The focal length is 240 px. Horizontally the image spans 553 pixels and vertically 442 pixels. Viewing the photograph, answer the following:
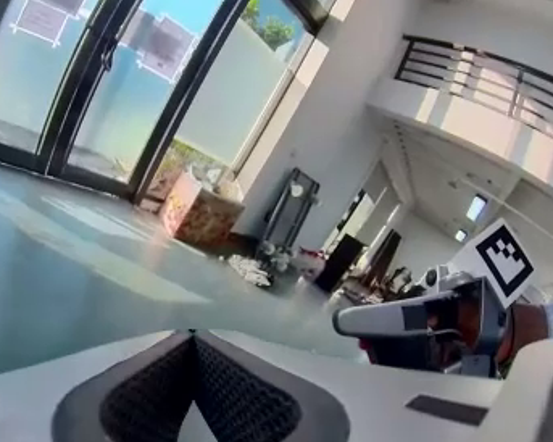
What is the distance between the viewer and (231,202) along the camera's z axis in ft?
7.104

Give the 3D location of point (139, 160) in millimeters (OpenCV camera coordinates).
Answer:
(-1141, -530, 1806)

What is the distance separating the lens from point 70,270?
85.3 cm

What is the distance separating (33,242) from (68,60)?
1278 mm

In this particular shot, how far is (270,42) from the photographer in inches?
83.62

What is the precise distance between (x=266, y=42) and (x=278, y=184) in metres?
1.482

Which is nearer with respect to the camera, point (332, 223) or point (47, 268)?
point (47, 268)

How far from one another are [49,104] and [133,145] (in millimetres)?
753

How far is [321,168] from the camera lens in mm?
3179

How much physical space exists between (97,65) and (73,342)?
5.696 ft

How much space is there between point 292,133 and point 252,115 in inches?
17.87

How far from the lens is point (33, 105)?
0.988 metres

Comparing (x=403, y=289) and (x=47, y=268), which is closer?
(x=47, y=268)

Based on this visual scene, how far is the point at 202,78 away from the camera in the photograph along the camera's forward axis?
1.784 m

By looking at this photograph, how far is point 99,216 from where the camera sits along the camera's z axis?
138.9 cm

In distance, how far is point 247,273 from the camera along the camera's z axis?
7.049 ft

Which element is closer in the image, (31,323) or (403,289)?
(31,323)

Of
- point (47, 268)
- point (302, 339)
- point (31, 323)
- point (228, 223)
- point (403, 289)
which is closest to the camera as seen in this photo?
point (31, 323)

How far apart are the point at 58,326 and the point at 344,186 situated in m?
3.816

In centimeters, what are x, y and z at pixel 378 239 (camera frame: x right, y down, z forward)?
(297.9, 53.9, 739.2)

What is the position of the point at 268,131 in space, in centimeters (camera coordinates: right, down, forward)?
(-5.2, -93.0, 250.3)

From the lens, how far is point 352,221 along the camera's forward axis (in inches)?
216.41

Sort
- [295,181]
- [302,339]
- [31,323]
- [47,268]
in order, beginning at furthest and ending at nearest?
1. [295,181]
2. [302,339]
3. [47,268]
4. [31,323]
